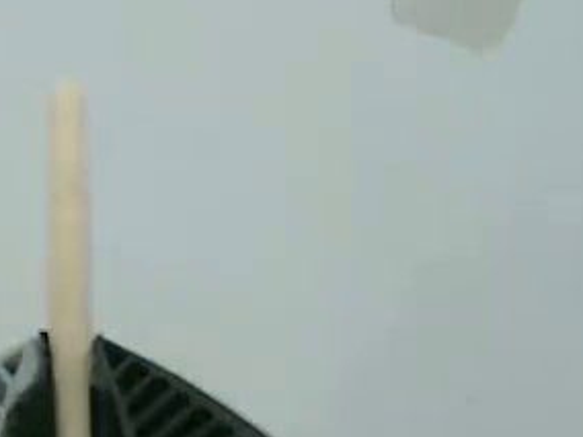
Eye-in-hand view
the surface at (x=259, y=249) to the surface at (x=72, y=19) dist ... 148 millimeters
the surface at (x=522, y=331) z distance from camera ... 520 millimeters
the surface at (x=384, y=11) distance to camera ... 413 millimeters
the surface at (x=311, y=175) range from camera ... 446 millimeters
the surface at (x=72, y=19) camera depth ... 381 millimeters
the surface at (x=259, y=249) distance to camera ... 459 millimeters
